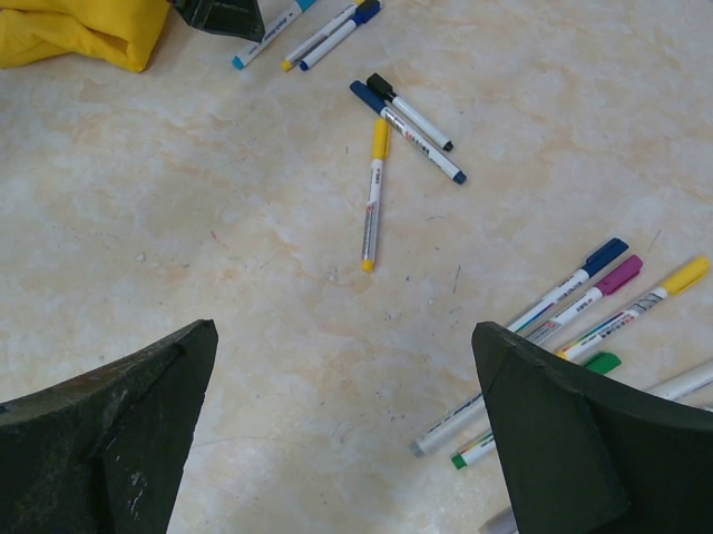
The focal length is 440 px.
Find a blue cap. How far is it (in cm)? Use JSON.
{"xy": [615, 247], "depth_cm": 33.6}
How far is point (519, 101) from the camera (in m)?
0.395
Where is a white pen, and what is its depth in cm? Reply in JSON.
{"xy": [377, 83], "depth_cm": 40.0}
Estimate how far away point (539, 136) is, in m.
0.383
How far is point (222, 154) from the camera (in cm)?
40.8
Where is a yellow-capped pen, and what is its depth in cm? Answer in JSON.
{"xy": [689, 275], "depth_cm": 32.6}
